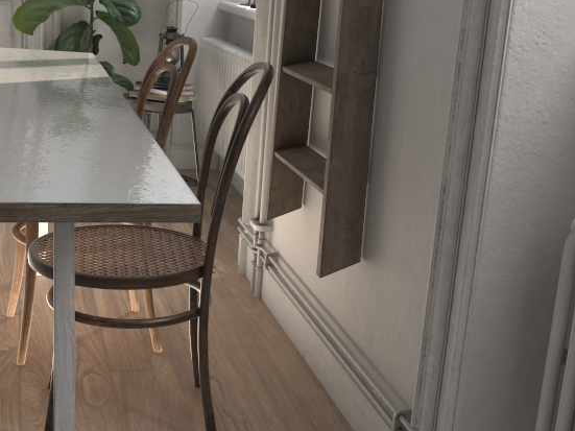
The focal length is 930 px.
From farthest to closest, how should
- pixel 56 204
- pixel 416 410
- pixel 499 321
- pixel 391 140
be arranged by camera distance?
pixel 391 140
pixel 416 410
pixel 499 321
pixel 56 204

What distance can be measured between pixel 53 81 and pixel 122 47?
8.61ft

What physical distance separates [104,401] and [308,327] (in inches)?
25.4

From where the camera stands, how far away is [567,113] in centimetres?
175

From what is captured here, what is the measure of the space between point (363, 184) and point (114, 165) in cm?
86

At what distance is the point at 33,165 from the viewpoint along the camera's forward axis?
5.18ft

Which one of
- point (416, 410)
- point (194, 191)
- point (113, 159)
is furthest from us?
point (194, 191)

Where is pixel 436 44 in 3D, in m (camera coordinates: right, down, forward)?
(0.32, -0.37, 1.97)

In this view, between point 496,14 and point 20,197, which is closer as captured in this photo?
point 20,197

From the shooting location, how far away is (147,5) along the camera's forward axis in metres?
5.41

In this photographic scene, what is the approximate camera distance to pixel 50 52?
3338mm

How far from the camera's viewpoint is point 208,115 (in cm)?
483

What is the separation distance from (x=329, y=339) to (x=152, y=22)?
3.35m

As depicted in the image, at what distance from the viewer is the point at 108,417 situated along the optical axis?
2.38 m

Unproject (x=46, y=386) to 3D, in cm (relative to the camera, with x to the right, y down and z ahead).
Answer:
(-64, 46, 253)

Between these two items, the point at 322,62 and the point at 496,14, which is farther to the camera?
the point at 322,62

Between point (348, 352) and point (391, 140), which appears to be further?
point (348, 352)

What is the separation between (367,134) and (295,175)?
58 centimetres

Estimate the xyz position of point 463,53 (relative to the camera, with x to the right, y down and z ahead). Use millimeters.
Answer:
(339, -311, 1764)

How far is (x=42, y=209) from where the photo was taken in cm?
135

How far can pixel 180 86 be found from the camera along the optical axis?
2.60 metres

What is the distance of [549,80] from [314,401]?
1.20 m

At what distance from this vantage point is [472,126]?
5.85 feet
